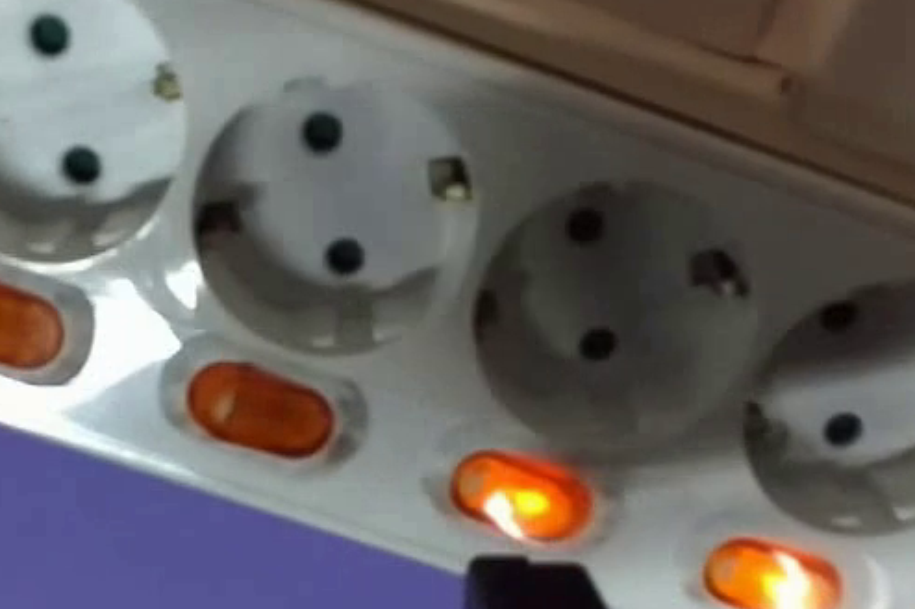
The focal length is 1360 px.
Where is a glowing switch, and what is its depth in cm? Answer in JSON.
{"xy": [523, 495], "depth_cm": 20.6}
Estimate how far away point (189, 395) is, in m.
0.203
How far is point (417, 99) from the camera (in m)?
0.186
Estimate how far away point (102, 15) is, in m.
0.186
